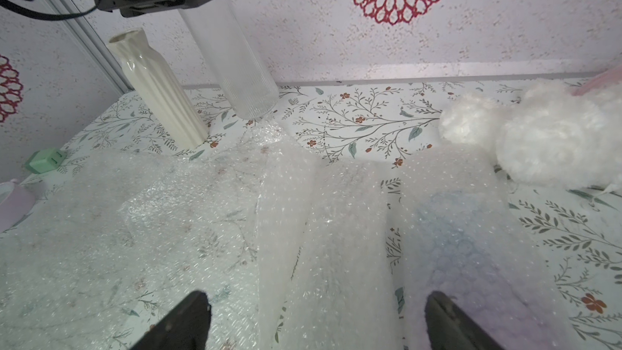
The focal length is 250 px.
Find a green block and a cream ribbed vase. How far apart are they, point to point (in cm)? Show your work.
Green block: pixel (45, 159), depth: about 48.8 cm
Cream ribbed vase: pixel (155, 87), depth: about 37.7 cm
Offset across the image: about 30.4 cm
Depth offset = 48.8 - 37.7 = 11.1 cm
Total distance = sqrt(offset across the image^2 + depth offset^2) = sqrt(30.4^2 + 11.1^2) = 32.4 cm
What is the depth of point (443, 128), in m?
0.312
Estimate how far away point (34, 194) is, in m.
0.461
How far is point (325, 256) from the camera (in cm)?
20.9
